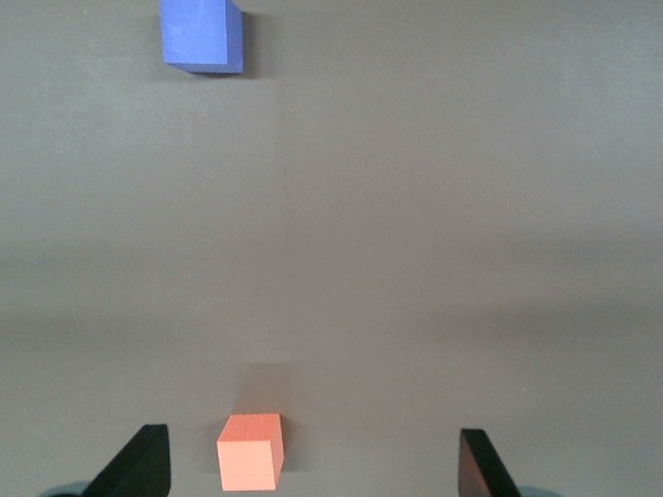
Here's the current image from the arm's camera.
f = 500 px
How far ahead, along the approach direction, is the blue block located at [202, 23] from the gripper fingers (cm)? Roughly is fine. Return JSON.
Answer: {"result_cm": 31}
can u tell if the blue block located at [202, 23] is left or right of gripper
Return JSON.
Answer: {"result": "left"}
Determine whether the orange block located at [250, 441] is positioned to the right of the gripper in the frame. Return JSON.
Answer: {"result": false}
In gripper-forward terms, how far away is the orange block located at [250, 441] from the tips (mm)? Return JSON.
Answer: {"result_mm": 361}
